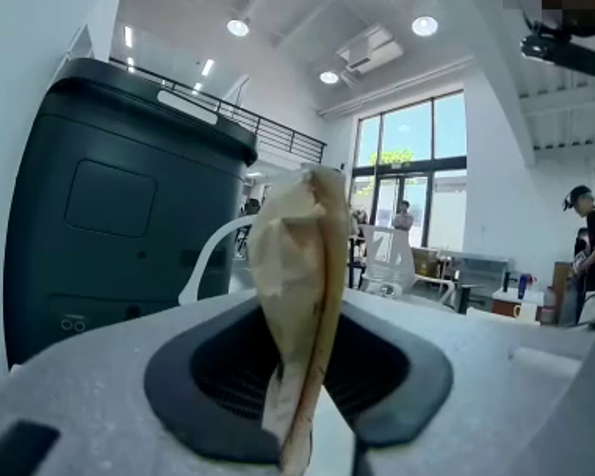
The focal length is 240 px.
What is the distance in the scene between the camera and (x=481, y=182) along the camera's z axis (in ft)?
12.330

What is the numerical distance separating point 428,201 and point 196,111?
541.2 centimetres

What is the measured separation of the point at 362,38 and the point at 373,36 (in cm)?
26.6

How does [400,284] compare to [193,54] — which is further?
[193,54]

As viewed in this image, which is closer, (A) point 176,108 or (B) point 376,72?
(A) point 176,108

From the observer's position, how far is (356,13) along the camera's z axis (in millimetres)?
3407

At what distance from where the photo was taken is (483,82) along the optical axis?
11.118 ft

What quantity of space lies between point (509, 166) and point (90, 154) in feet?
17.280

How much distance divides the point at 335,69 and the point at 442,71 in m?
2.746

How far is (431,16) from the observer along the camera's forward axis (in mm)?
2821

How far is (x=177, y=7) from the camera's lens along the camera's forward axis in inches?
126.27

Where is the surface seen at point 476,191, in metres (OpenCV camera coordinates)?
(3.398, -0.694, 3.850)

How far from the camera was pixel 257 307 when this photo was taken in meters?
0.097

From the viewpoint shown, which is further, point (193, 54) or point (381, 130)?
point (381, 130)

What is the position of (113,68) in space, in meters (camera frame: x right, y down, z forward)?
(-0.309, -0.259, 0.260)

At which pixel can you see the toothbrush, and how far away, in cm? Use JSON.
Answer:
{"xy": [301, 245], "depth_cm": 8.1}

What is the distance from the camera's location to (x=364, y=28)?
12.355 feet

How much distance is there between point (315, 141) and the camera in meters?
6.541
